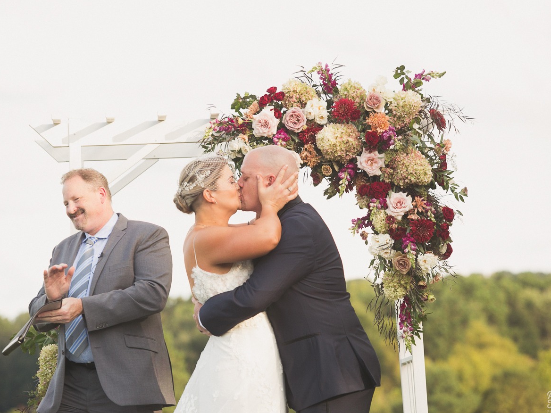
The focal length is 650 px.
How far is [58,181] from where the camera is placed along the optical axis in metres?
14.2

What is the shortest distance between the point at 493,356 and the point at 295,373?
12675mm

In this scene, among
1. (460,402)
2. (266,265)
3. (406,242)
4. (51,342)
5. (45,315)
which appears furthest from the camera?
(460,402)

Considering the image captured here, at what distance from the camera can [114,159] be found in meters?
5.61

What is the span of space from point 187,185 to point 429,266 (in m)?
1.82

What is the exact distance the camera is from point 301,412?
9.21 ft

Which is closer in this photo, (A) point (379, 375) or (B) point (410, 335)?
(A) point (379, 375)

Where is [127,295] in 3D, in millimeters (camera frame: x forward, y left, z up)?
(3611, 825, -499)

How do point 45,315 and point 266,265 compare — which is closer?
point 266,265

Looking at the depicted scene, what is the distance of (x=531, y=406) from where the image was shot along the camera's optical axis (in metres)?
13.7

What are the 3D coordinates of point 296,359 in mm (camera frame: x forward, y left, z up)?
(2843, -94, -667)

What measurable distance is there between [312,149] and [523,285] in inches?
456

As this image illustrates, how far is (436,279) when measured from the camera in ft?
14.1

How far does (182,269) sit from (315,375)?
12.5 meters

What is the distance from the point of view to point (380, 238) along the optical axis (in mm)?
4245

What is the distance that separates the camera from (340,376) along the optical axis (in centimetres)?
276

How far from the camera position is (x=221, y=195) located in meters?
3.03

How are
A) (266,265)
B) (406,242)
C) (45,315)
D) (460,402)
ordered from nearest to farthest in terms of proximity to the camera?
(266,265), (45,315), (406,242), (460,402)

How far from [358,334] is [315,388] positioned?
0.32 m

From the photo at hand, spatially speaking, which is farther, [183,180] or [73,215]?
[73,215]

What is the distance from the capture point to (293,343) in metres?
2.86

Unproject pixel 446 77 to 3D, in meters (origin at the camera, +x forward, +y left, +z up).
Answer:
(14.48, -3.80, 2.87)

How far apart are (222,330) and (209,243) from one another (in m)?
0.39
